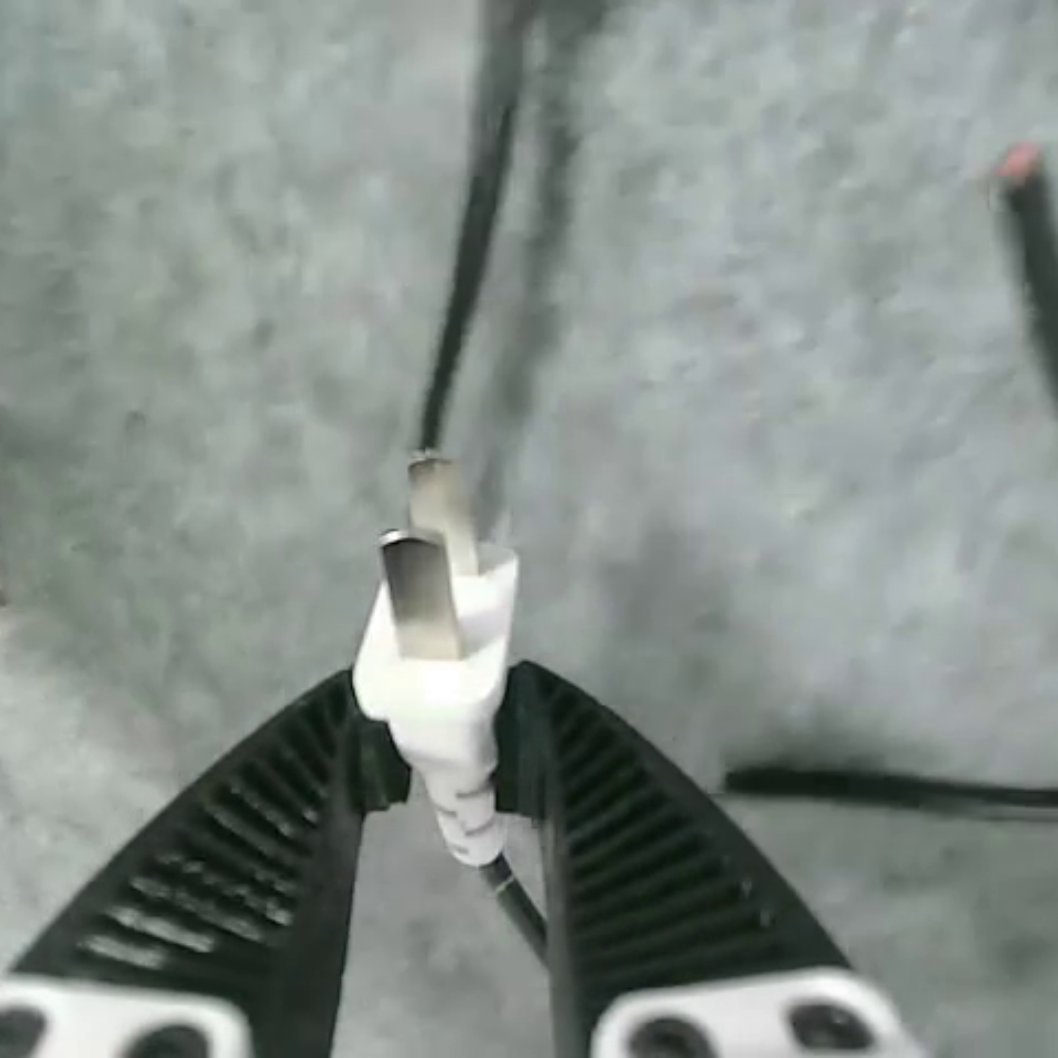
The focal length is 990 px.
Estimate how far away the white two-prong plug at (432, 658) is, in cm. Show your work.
Actual size ≈ 1.7 cm
Opposite edges: (358, 655), (508, 663)
Size in the image = √((508 - 358)² + (663 - 655)²) = 150 px
Distance = focal length · actual size / size in the image = 990 · 1.7 / 150 = 11.2 cm
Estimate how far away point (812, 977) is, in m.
0.077
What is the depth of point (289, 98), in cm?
13.3
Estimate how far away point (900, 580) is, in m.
0.121
